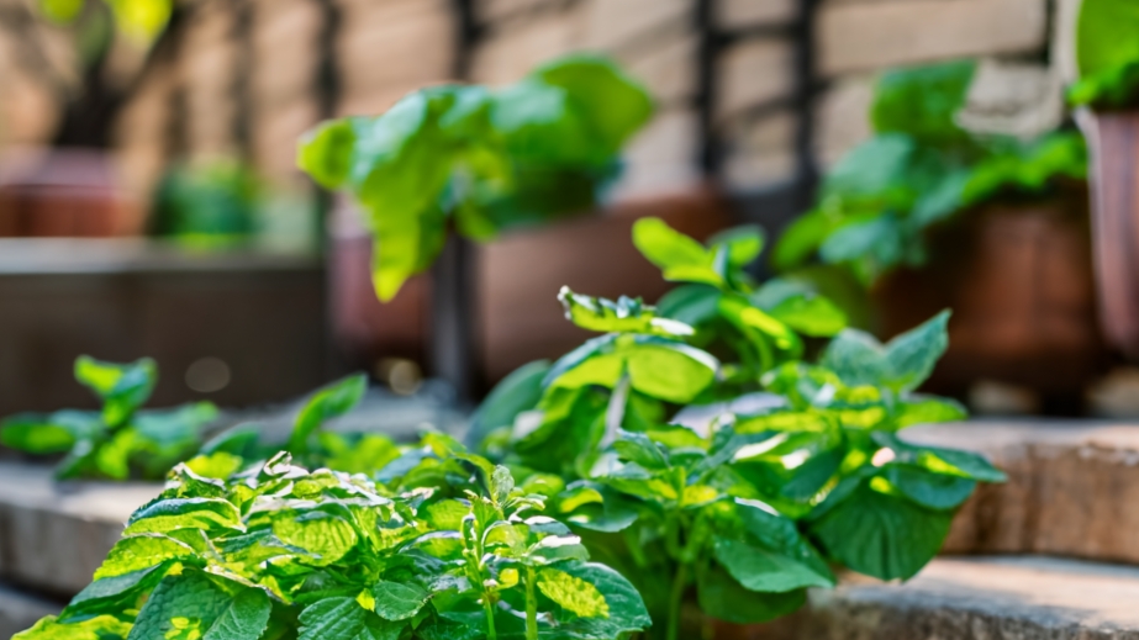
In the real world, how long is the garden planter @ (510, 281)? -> around 0.39m
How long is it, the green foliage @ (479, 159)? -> Looks like 0.30m.
